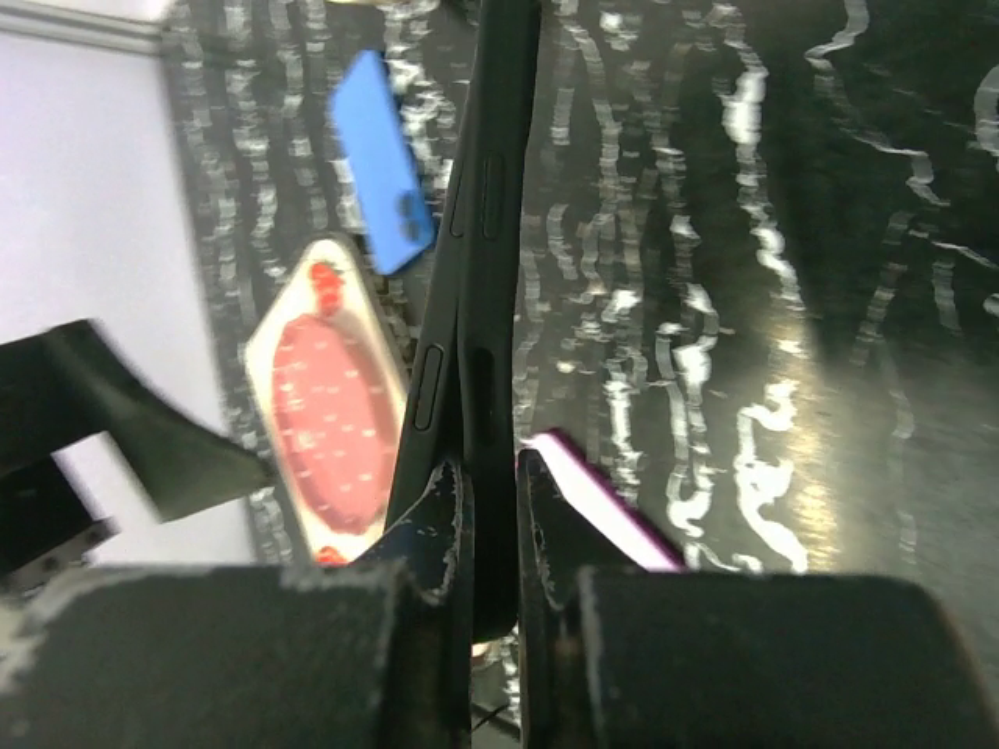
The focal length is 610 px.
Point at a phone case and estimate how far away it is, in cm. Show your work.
Location: (362, 102)
Opposite edges: (351, 66), (408, 260)
Apparent size = √((408 - 351)² + (260 - 66)²) = 202 px
Physical size ≈ 14.8 cm
Depth = focal length × physical size / apparent size = 610 × 14.8 / 202 = 44.7 cm
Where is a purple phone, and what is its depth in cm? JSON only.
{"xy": [584, 487], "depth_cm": 34.2}
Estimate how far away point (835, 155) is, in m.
0.228
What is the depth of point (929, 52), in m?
0.203
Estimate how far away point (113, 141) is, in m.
0.744
